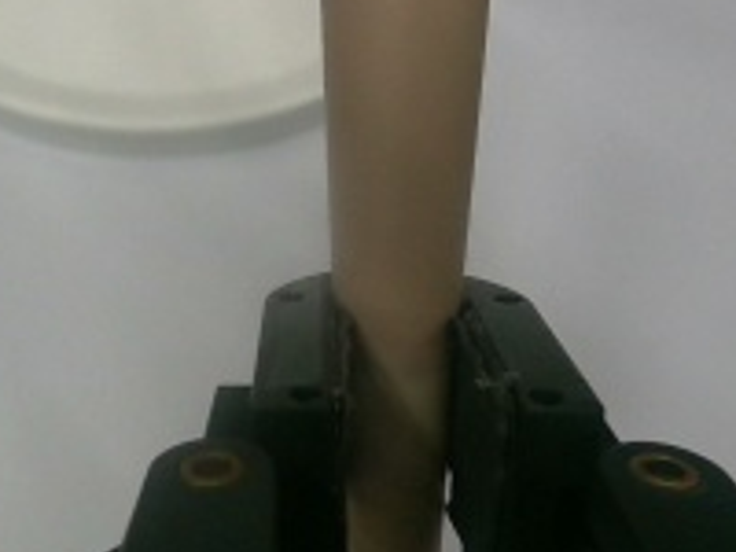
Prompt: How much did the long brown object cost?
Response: I can't tell its price from a photo.

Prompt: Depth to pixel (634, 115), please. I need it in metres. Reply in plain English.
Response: Around 0.251 meters.

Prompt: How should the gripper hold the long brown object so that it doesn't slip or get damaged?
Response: Keep a firm, even grip on both sides without squeezing too hard.

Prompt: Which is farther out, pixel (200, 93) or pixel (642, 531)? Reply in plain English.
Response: That would be pixel (200, 93).

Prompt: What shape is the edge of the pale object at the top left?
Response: Curved, like part of a circle

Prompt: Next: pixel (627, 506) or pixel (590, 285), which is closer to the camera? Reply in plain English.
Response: Looks like pixel (627, 506).

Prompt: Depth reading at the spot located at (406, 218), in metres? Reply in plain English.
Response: The camera is 0.083 meters from the spot located at (406, 218).

